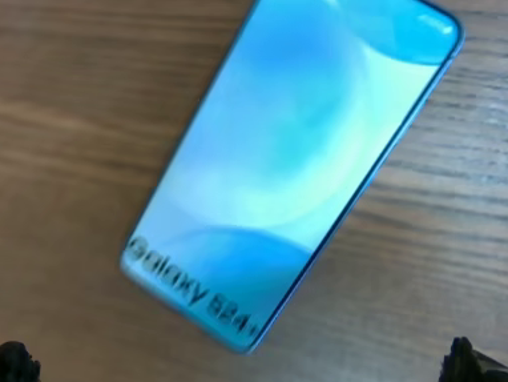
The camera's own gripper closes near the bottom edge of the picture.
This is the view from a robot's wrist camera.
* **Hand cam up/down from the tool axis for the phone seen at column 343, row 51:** up
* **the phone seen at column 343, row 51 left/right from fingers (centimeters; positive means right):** 4
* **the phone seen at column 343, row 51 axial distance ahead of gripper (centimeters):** 10
